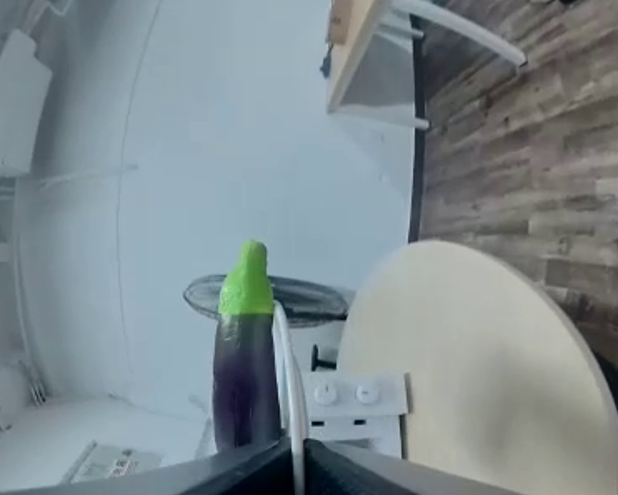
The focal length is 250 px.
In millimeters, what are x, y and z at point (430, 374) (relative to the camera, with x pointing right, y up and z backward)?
(215, -208, -373)

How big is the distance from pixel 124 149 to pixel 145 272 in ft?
2.939

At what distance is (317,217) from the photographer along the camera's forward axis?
1713mm

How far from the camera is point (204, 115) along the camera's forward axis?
165.2 cm

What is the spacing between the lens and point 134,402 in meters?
1.447

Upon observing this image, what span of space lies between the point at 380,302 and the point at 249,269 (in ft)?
1.840

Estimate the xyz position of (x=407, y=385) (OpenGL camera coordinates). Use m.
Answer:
(0.201, -0.265, -0.431)

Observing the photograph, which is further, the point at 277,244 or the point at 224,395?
the point at 277,244

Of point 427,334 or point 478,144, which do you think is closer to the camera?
point 427,334

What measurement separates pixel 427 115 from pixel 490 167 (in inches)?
33.18

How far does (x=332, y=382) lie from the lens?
1.254 ft

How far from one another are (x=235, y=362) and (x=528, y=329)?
0.987 ft

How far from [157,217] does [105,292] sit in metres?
0.673

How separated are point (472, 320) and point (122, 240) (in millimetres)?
1962

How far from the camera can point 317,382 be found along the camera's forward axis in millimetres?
381

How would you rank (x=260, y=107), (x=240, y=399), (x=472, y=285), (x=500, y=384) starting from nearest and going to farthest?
(x=240, y=399)
(x=500, y=384)
(x=472, y=285)
(x=260, y=107)

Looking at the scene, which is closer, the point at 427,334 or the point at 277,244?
the point at 427,334

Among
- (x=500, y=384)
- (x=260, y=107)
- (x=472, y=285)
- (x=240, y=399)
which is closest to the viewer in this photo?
(x=240, y=399)

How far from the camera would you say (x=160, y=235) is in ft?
5.188

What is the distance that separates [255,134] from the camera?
5.542 ft

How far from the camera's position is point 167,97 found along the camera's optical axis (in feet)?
5.332

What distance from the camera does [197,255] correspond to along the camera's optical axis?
160.7 cm

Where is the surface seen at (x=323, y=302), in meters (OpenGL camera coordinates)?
(0.076, -0.269, -1.228)
